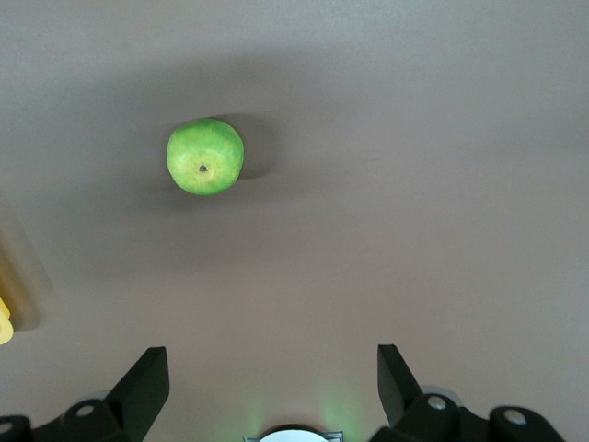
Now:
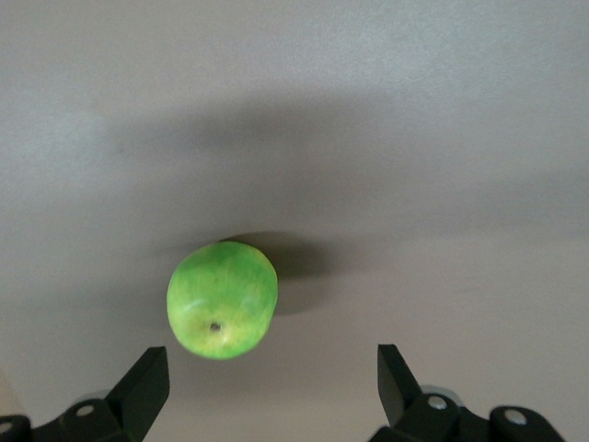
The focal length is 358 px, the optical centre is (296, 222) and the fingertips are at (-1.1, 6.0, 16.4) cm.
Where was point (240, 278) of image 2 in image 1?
[219, 135]
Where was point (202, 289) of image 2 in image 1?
[194, 141]
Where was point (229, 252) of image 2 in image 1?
[211, 122]
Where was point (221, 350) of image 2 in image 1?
[206, 185]
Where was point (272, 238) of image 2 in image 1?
[240, 117]
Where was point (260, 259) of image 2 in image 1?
[232, 130]
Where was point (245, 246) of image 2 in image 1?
[221, 121]
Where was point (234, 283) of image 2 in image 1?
[216, 138]
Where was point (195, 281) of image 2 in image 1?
[189, 136]
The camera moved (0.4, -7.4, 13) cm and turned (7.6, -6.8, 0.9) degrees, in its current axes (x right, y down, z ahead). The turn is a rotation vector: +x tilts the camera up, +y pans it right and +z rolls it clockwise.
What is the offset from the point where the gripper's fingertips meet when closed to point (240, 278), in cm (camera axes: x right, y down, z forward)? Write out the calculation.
In image 1: (219, 135)
Lens distortion: small
Without the rotation = (219, 135) rotated by (-7.6, 6.8, -0.9) degrees = (263, 186)
Parallax in y = 186 − 278 = -92 px
Pixels from centre = 186 − 222 = -36 px
Depth = (focal length × move down − pixels from centre × move ahead) / parallax = (358 × (-7.4) − (-36) × 13) / (-92) = (-2649.2 − (-468)) / (-92) = -2181.2 / (-92) = 23.7 cm
Right of the camera = (x − centre x) × depth / focal length = (240 − 296) × 23.7 / 358 = -3.7 cm
Down from the camera = (y − centre y) × depth / focal length = (278 − 222) × 23.7 / 358 = 3.7 cm
Offset = (right, down, depth) − fingertips = (-3.7, 3.7, 23.7) − (-1.1, 6.0, 16.4) = (-2.6, -2.3, 7.3) cm
Is that point where the fingertips would close? no
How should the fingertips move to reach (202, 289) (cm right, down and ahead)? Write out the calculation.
In image 1: (194, 141)
Lens distortion: small
Without the rotation = (194, 141) rotated by (-7.6, 6.8, -0.9) degrees = (239, 192)
Parallax in y = 192 − 289 = -97 px
Pixels from centre = 192 − 222 = -30 px
Depth = (focal length × move down − pixels from centre × move ahead) / parallax = (358 × (-7.4) − (-30) × 13) / (-97) = (-2649.2 − (-390)) / (-97) = -2259.2 / (-97) = 23.3 cm
Right of the camera = (x − centre x) × depth / focal length = (202 − 296) × 23.3 / 358 = -6.1 cm
Down from the camera = (y − centre y) × depth / focal length = (289 − 222) × 23.3 / 358 = 4.4 cm
Offset = (right, down, depth) − fingertips = (-6.1, 4.4, 23.3) − (-1.1, 6.0, 16.4) = (-5.0, -1.6, 6.9) cm
Is that point where the fingertips would close? no
